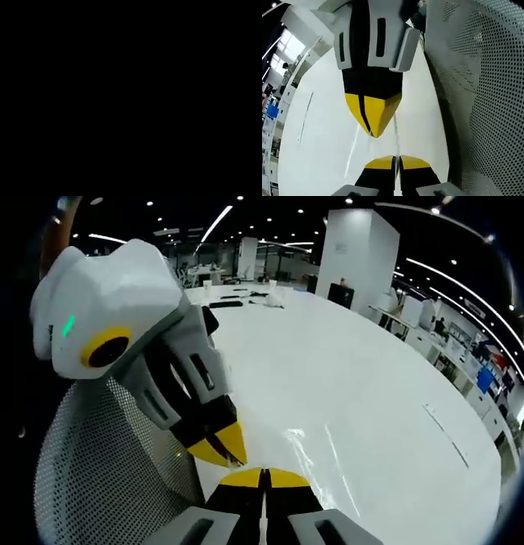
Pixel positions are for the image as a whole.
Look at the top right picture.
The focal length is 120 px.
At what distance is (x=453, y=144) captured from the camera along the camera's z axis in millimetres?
171

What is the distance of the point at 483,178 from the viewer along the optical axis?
3.70 inches

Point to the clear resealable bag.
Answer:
(358,143)

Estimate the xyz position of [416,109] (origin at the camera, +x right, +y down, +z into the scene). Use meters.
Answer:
(0.044, 0.021, 0.221)

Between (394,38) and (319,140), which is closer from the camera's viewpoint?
(394,38)

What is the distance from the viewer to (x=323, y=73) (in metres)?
0.601

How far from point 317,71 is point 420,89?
2.533 feet

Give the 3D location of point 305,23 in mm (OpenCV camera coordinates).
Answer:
(-2964, -2531, 2682)

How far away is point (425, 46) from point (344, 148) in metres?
0.320

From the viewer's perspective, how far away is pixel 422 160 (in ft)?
0.298

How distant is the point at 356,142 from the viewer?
25.1 cm

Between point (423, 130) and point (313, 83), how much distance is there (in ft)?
2.369

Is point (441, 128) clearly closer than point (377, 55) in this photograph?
No

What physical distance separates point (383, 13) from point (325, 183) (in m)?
0.385

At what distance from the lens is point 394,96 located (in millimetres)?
92

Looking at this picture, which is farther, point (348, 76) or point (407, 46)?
point (348, 76)

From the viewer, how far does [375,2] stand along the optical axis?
0.063m

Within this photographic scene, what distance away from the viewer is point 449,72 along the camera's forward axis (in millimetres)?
189
